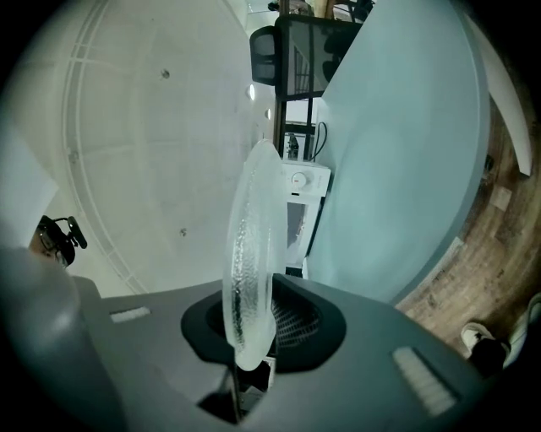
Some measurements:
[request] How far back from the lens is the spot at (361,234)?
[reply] The camera is 0.190 m from the spot at (361,234).
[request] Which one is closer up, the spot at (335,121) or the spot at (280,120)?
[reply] It's the spot at (335,121).
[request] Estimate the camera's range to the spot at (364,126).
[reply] I'd estimate 0.185 m.
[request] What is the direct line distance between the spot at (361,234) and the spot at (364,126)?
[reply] Estimated: 0.208 m.
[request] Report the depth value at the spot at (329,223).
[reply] Its depth is about 0.367 m.
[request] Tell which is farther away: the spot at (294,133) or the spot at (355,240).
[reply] The spot at (294,133) is further away.
